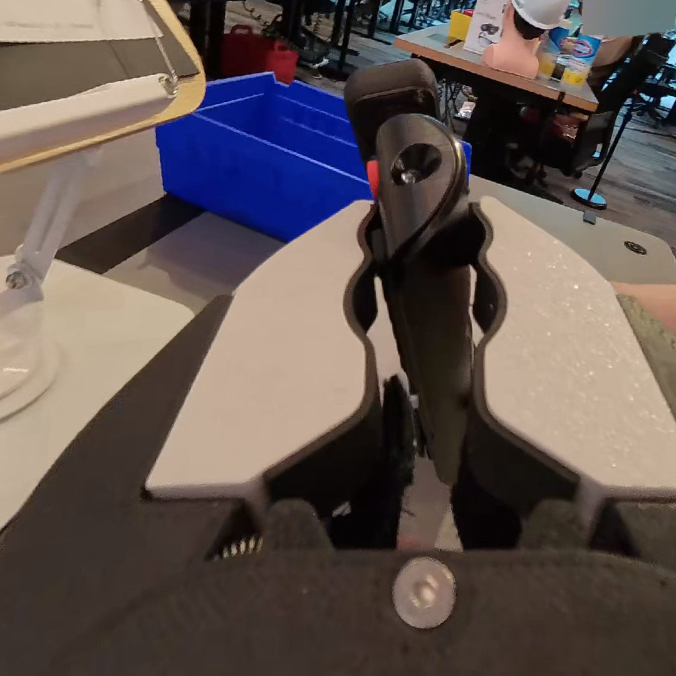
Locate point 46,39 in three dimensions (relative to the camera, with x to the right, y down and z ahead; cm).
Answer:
(-14.3, -15.2, 25.6)

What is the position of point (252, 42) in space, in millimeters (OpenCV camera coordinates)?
(-549, -1952, 3121)

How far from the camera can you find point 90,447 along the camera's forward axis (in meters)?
0.077

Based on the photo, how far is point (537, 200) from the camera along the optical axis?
2.410 feet

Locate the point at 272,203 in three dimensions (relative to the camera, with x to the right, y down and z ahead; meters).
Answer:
(-0.060, -0.136, 0.488)

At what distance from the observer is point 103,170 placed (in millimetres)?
562

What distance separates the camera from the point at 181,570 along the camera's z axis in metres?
0.064

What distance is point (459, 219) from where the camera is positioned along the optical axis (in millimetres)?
108

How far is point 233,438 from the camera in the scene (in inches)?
2.95

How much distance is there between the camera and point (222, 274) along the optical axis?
0.464 meters

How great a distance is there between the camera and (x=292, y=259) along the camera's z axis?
0.104 meters

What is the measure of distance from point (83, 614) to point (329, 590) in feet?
0.084

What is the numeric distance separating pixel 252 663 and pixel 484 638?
2.1cm

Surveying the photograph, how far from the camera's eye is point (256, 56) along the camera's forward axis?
3157 millimetres
